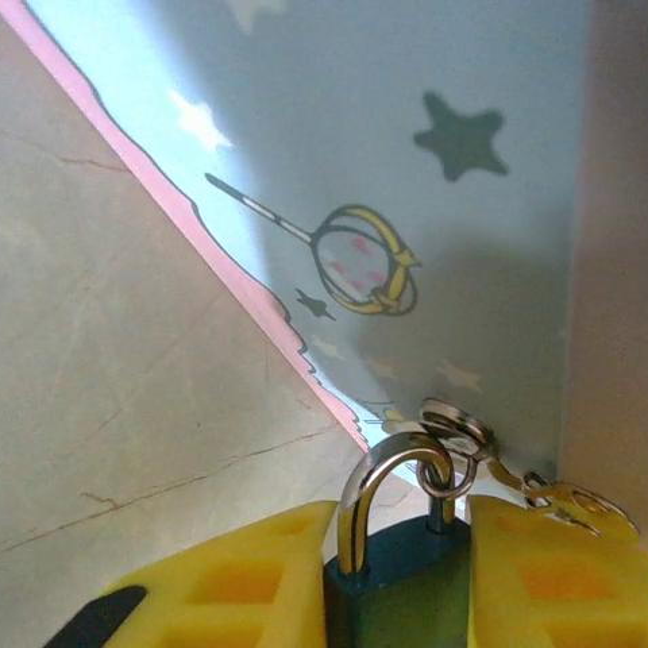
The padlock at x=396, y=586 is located 0.7 in from the end effector's fingertips.
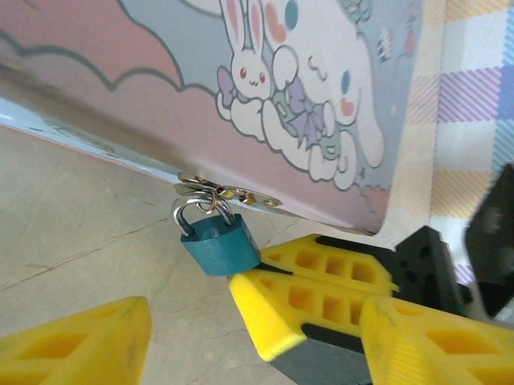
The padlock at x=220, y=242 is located 1.2 in from the end effector's fingertips.
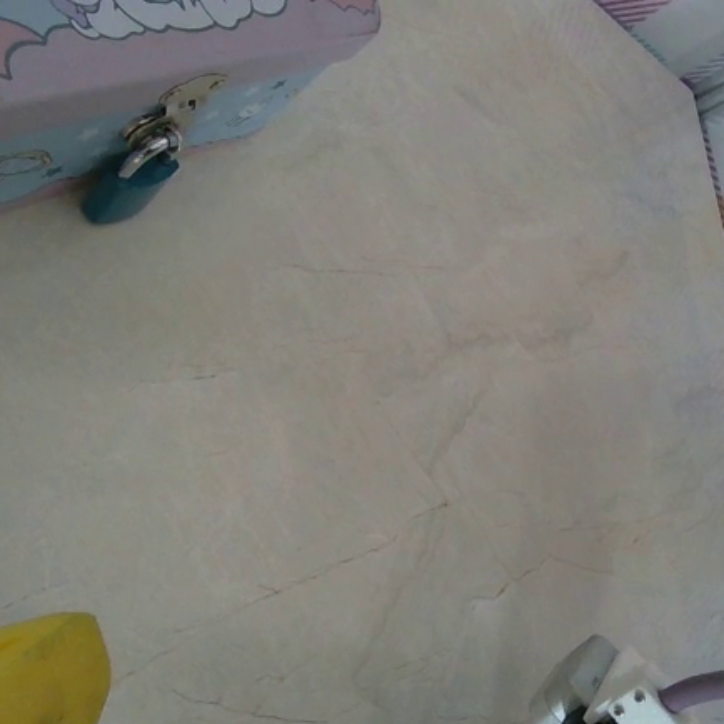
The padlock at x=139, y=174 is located 6.9 in from the end effector's fingertips.
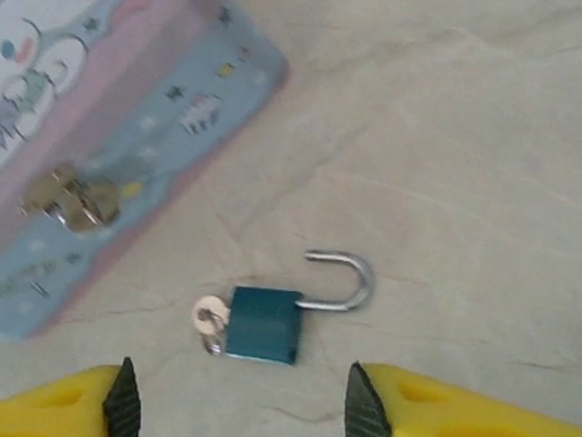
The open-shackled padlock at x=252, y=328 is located 4.3 in from the end effector's fingertips.
